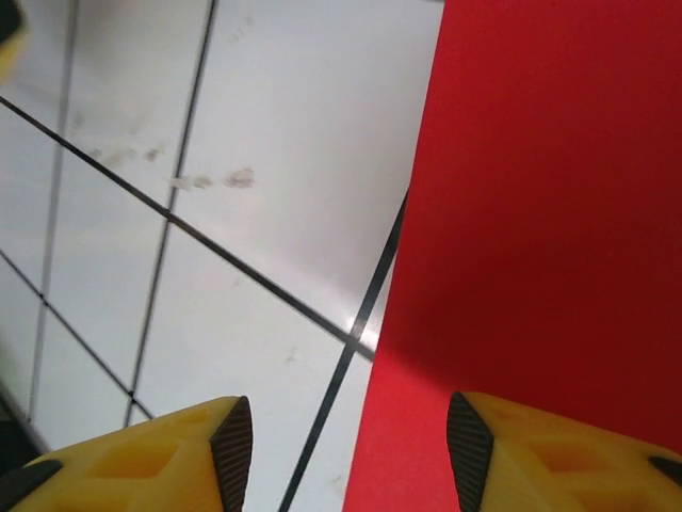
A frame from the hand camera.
1. For this image, is the surface at (x=317, y=202) less than 9 cm away from the camera? Return a boolean.
False
2. Which is the closer of the two, the surface at (x=307, y=397) or the surface at (x=232, y=401)? Use a full sentence.
Of the surface at (x=307, y=397) and the surface at (x=232, y=401), nearest the camera position is the surface at (x=232, y=401).
3. Please report the distance between the lens and the surface at (x=485, y=450). A rough figure will do. Use a full sentence.
Along the camera's viewing axis, the surface at (x=485, y=450) is 7 cm out.
4. Using depth, how far is the surface at (x=232, y=401) from the surface at (x=485, y=450)? A rough figure will do. Use a full sentence.
From the surface at (x=232, y=401) to the surface at (x=485, y=450) it is 5 cm.
5. How far apart are the surface at (x=317, y=202) and the surface at (x=84, y=36) in real space, point to point? A rough figure will do. Use a full sentence.
Between the surface at (x=317, y=202) and the surface at (x=84, y=36), the distance is 16 cm.
6. Tell me the distance from the camera to the surface at (x=347, y=132). A rough figure will do. Use a full sentence.
From where the picture was taken, the surface at (x=347, y=132) is about 13 cm away.
7. What's the range from the camera to the surface at (x=84, y=36)? A rough figure will do. Use a full sentence.
The surface at (x=84, y=36) appears at a camera distance of 20 cm.
8. How far off is the surface at (x=241, y=441) from whoever took this picture? A rough figure will do. Use a full sentence.
The photo places the surface at (x=241, y=441) at a depth of 9 cm.
